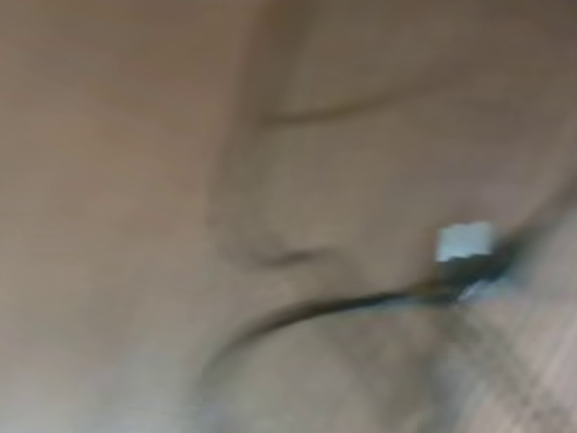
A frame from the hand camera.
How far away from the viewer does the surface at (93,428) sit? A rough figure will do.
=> Around 265 mm
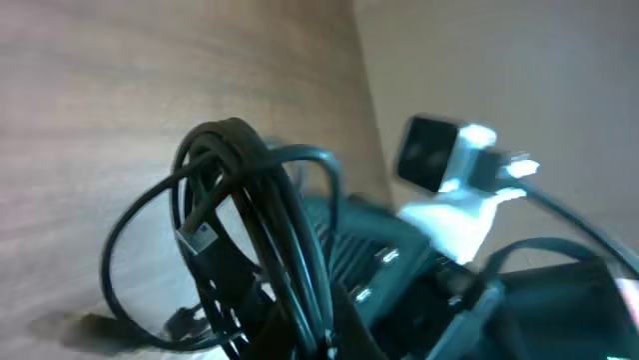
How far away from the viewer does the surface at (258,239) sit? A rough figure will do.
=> Around 75 mm
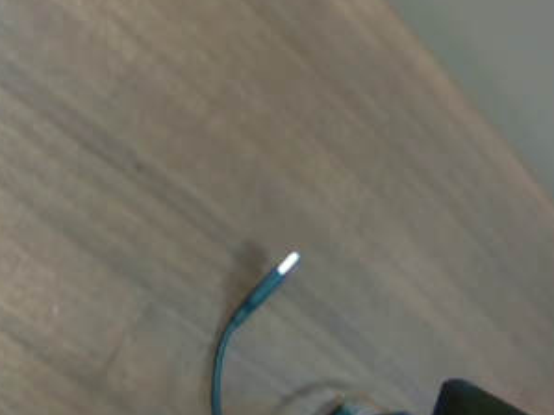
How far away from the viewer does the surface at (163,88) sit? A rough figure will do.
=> Around 315 mm
